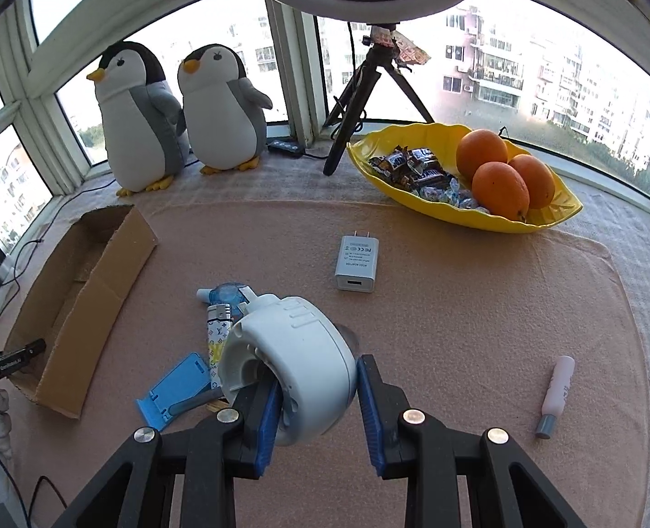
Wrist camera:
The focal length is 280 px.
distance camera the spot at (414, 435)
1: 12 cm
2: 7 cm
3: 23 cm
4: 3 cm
2: 7 cm
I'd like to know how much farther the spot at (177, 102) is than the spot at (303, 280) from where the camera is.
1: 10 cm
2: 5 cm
1: 10 cm
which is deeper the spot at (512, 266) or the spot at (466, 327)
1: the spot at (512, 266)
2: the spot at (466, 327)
1: the spot at (512, 266)
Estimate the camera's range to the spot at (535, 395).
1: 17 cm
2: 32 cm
1: 17 cm
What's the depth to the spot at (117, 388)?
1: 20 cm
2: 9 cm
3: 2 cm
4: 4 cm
1: 20 cm
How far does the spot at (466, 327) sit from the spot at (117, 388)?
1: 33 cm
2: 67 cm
1: 33 cm
